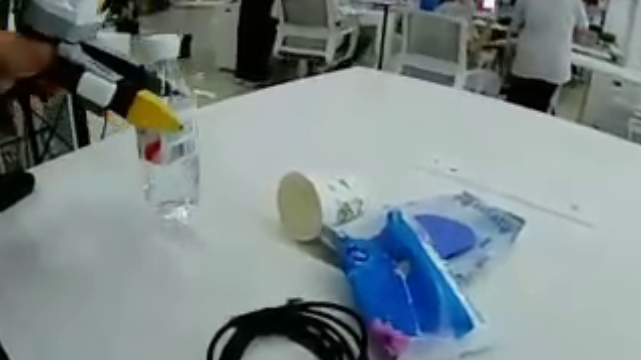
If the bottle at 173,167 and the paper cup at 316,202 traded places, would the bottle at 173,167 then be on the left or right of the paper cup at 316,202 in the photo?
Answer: Right
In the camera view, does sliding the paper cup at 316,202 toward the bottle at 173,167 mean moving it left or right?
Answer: Left
